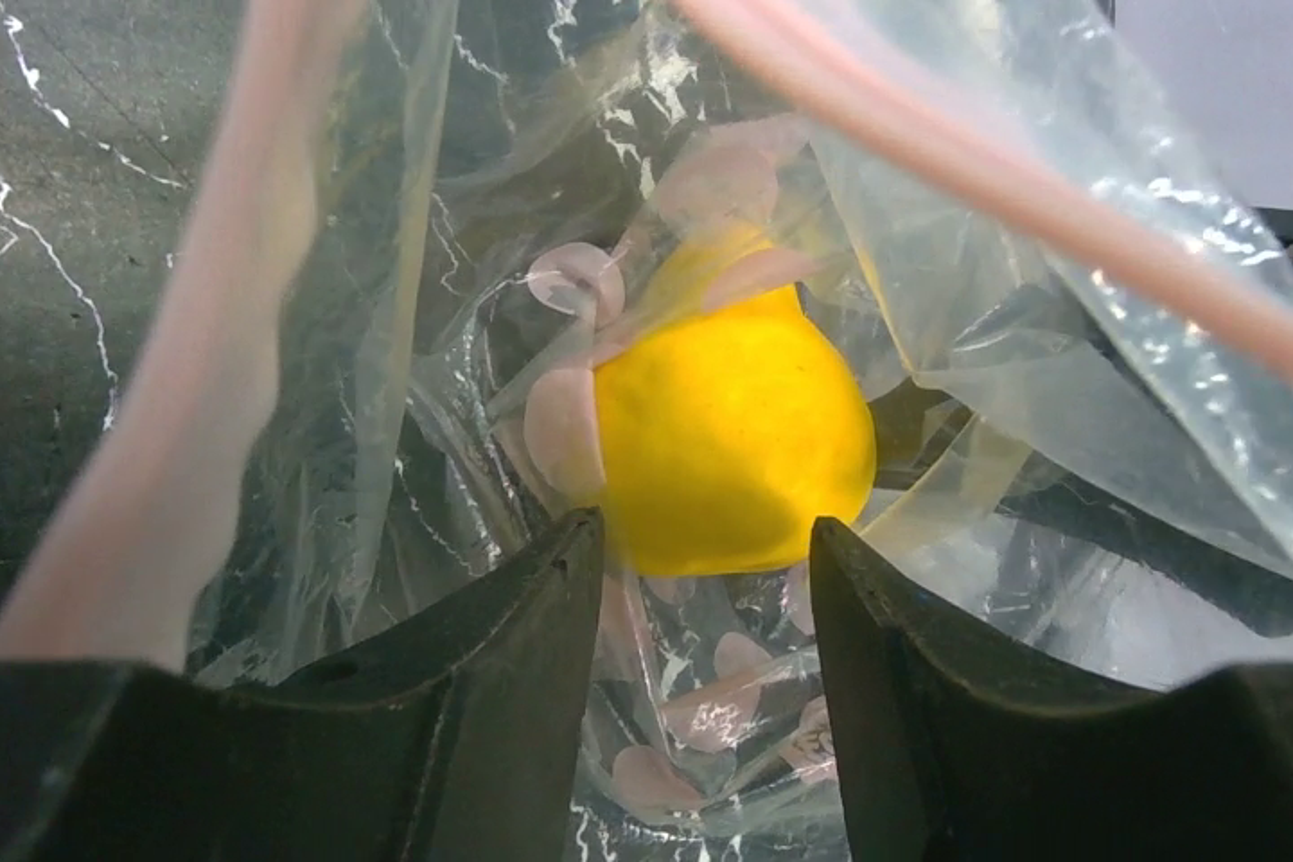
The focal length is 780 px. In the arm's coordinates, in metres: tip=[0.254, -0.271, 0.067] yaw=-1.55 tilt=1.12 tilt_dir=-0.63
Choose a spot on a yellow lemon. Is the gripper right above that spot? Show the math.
Yellow lemon: at (731, 408)
Spot straight below the gripper: (669, 525)
Offset right in the image ≈ 0.006 m
Offset up in the image ≈ 0.023 m
Image right, in the arm's axes = (cos(yaw), sin(yaw)) = (cos(-1.55), sin(-1.55)) = (0.021, -1.000)
Image up, in the arm's axes = (-sin(yaw), cos(yaw)) = (1.000, 0.021)
Move = offset right × image right + offset up × image up = 0.006 × (0.021, -1.000) + 0.023 × (1.000, 0.021) = (0.023, -0.006) m
Target = tip + move = (0.254, -0.271) + (0.023, -0.006) = (0.277, -0.277) m
Length of the move = √(0.023² + (-0.006)²) = 0.024 m
Lined up (within 0.02 m)? 0.024 ≥ 0.02, so no
